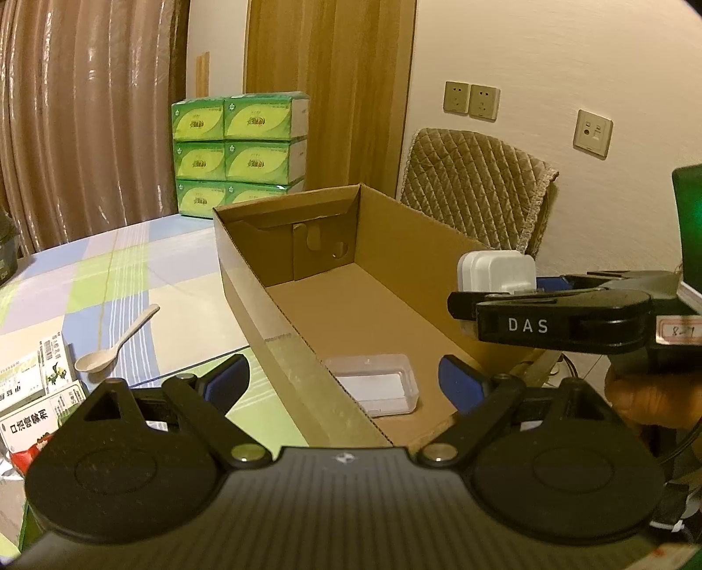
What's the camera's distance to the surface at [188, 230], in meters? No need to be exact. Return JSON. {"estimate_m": 0.58}
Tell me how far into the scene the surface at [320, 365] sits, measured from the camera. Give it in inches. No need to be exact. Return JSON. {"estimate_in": 6}
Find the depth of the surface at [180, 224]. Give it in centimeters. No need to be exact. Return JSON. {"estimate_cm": 60}
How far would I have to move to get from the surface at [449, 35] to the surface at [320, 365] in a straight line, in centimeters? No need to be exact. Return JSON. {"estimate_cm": 92}
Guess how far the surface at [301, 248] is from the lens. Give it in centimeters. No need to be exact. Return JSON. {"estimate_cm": 44}
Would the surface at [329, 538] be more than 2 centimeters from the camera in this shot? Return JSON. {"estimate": true}
